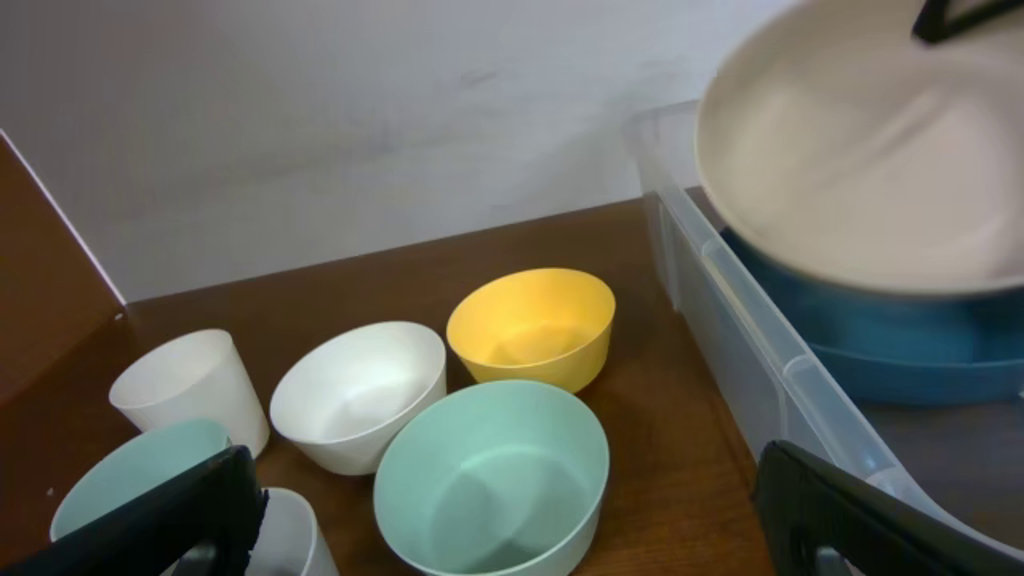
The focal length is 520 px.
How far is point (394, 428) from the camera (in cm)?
29.9
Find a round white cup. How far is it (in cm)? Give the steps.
Pixel: (172, 397)
Edge pixels: (128, 368), (256, 397)
Size in pixels = sqrt((256 - 128)^2 + (397 - 368)^2) = 131 px
Actual size: about 8.3 cm
Distance from the camera = focal length * actual size / size in pixels = 520 * 8.3 / 131 = 32.9 cm
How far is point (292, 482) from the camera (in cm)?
34.1
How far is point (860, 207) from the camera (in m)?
0.298
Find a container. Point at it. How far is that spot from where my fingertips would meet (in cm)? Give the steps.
Where the fingertips would meet: at (508, 472), depth: about 9.5 cm
Container: at (532, 325), depth: about 42.6 cm
Ahead = object depth - fingertip depth = 42.6 - 9.5 = 33.1 cm
Right of the fingertips: about 1.6 cm
Down from the fingertips: about -0.4 cm
Distance = sqrt(ahead^2 + right^2 + down^2) = sqrt(33.1^2 + 1.6^2 + (-0.4)^2) = 33.1 cm
